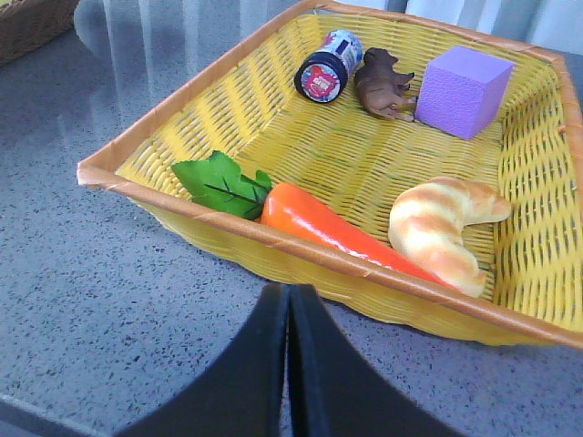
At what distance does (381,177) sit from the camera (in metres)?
0.385

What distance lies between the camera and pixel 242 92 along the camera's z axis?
38.5 cm

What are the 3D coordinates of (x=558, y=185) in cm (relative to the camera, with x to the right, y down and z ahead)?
(19.1, -1.6, 32.0)

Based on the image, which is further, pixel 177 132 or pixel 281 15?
pixel 281 15

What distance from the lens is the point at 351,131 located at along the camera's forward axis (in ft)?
1.420

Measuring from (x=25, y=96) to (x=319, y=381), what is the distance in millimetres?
469

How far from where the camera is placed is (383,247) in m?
0.274

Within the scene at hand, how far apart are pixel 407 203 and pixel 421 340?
0.091 meters

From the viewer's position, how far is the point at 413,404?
0.202 feet

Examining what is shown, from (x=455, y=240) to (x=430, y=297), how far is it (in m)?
0.088

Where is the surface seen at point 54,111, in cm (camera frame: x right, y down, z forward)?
(-21.8, -9.0, 42.2)

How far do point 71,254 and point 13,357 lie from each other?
7.4 centimetres

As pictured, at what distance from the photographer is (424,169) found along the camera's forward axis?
39.8cm

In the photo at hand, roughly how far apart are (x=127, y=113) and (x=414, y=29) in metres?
0.317

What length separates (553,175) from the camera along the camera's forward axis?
0.337m

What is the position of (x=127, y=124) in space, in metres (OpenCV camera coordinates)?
(-0.150, -0.078, 0.419)

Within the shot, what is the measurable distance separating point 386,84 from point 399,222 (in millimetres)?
200

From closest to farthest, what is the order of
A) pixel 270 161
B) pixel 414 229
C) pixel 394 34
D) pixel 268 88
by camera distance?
1. pixel 414 229
2. pixel 270 161
3. pixel 268 88
4. pixel 394 34

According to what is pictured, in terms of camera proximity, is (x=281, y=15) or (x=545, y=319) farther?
(x=281, y=15)

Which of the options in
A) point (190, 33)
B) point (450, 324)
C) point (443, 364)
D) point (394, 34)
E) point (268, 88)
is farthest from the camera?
point (190, 33)

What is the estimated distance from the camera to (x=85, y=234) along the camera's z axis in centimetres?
31.5

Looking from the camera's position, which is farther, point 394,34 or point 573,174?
point 394,34

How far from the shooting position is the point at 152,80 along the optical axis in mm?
486
